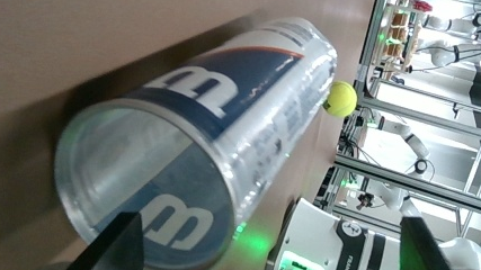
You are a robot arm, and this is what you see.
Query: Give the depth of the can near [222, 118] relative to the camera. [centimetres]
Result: Approximately 16.3 cm.
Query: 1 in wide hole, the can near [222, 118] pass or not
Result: nope
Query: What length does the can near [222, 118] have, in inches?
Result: Roughly 5.4 in at its longest.
